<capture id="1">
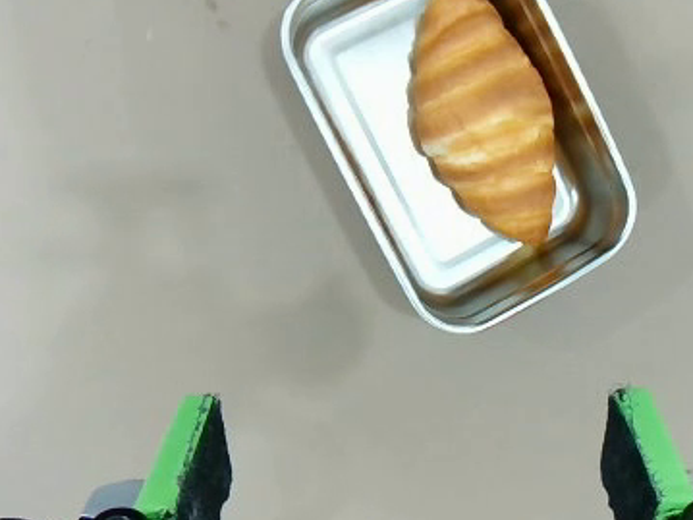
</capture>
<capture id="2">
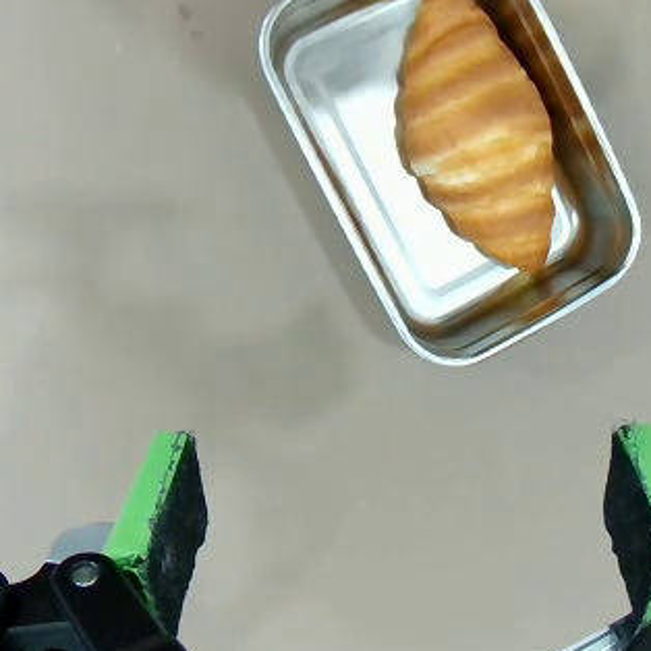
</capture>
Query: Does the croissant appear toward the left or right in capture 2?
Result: Right
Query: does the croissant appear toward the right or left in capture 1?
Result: Right
